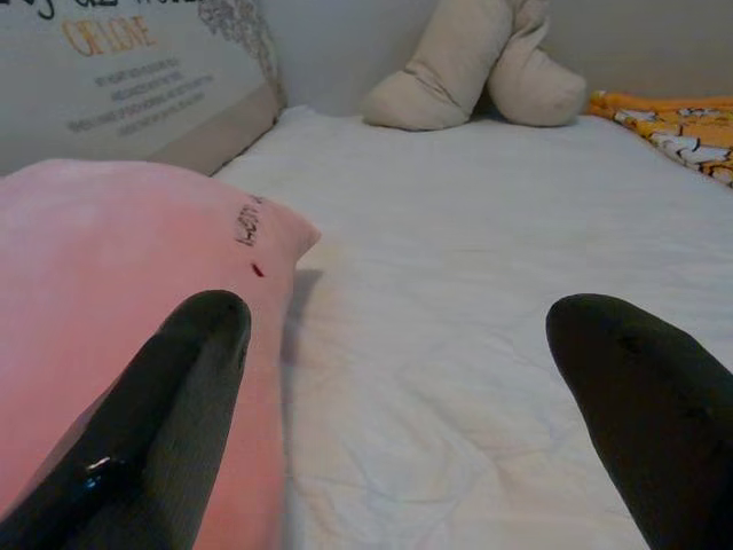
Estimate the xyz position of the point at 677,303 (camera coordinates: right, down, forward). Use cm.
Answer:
(28.2, 2.8, 41.9)

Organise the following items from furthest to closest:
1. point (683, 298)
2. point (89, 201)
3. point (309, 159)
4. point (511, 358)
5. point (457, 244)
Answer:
point (309, 159) > point (457, 244) > point (683, 298) > point (511, 358) > point (89, 201)

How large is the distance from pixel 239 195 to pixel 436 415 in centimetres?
21.9

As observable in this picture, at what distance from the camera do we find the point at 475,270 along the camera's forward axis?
18.73 inches

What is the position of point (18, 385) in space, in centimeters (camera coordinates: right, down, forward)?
(-12.6, 4.1, 16.9)

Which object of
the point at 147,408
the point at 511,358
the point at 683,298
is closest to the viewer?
the point at 147,408

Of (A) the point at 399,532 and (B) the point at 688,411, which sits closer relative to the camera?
(B) the point at 688,411

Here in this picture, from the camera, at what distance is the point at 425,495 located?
0.851ft

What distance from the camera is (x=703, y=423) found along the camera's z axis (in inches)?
2.43

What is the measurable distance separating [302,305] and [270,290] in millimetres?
129

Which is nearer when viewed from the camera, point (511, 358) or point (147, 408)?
point (147, 408)

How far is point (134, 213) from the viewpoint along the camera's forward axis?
10.98 inches

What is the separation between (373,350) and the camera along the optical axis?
37.0cm

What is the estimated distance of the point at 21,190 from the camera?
0.975 ft

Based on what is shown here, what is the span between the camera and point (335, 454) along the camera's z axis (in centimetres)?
28.4

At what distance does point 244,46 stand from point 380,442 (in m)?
0.88

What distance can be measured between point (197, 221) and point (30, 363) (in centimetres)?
14.1

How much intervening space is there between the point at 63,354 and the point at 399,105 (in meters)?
0.87

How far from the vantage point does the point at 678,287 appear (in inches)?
17.38

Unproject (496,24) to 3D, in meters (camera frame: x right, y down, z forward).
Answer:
(0.258, -0.489, 0.913)

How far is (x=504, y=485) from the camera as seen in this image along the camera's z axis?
0.26 m

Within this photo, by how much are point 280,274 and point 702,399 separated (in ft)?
0.93

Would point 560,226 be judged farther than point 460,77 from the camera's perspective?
No
